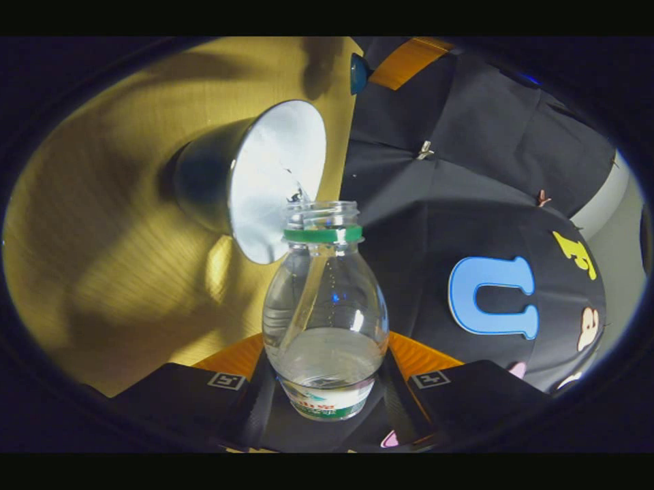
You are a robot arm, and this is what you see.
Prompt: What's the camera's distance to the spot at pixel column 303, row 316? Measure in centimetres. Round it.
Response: 9cm.

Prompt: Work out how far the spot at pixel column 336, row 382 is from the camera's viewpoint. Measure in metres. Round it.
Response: 0.08m.

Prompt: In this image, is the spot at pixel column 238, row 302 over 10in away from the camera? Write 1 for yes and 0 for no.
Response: 0

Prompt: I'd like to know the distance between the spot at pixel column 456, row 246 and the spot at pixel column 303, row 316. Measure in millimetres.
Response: 528mm.

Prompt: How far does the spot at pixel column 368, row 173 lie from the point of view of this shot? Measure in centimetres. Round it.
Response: 61cm.

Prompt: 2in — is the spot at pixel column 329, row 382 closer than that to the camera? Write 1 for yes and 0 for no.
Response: 0

